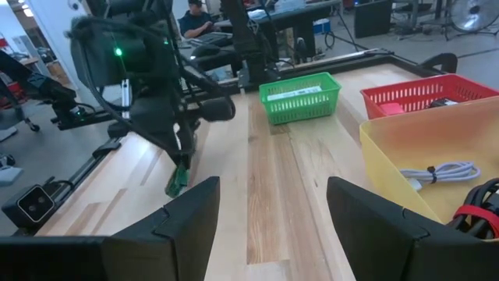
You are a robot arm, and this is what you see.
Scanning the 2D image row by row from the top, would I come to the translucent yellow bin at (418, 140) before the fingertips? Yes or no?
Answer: Yes.
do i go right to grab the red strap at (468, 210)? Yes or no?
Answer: yes
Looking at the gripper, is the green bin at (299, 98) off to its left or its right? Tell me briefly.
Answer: right
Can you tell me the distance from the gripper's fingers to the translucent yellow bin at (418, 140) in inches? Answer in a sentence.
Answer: Distance is 11.9 in.
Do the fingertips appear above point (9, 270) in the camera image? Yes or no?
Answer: Yes.
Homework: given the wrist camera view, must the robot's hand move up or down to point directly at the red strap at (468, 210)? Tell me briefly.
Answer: In the picture, down.
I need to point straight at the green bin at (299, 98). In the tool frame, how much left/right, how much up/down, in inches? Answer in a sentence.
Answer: The gripper should go 3.1 in to the right and 1.4 in down.
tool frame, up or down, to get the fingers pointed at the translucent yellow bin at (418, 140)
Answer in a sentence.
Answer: Move down.
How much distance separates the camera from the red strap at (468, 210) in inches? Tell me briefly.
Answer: Estimated at 8.8 in.
